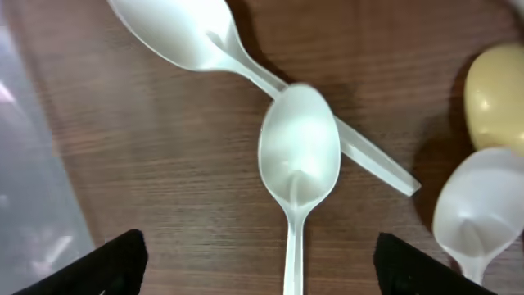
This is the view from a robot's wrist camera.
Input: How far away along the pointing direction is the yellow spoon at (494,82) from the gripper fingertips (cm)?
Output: 3.5 cm.
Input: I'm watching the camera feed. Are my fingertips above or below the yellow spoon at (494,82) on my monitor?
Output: Below.
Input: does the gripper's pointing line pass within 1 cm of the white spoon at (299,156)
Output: No.
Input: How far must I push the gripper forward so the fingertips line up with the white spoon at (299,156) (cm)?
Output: 3.4 cm.
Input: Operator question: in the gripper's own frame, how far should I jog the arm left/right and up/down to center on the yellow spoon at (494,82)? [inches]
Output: Right 3.7 in, then up 2.0 in.
